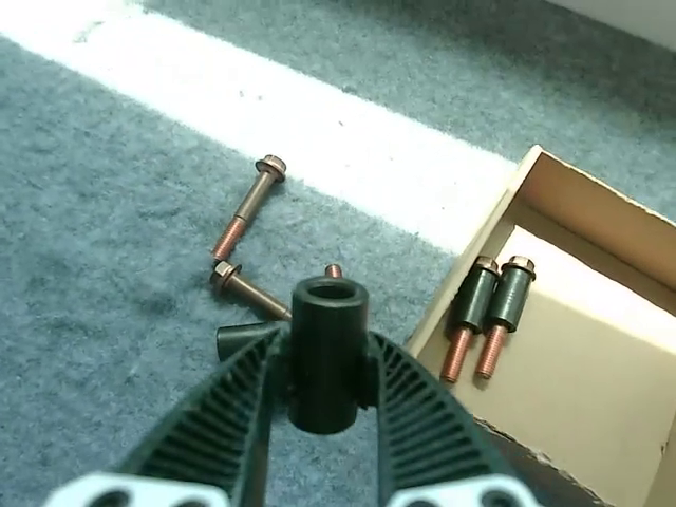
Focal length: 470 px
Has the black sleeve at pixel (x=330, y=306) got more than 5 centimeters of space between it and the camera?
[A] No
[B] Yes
B

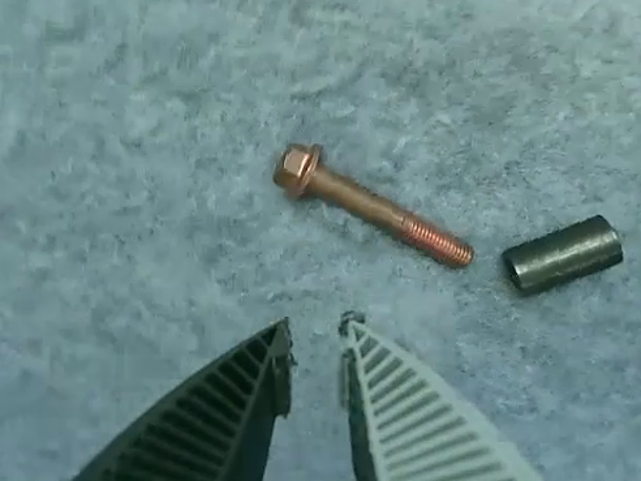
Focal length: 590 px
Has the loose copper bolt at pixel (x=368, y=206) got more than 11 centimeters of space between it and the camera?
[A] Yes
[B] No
A

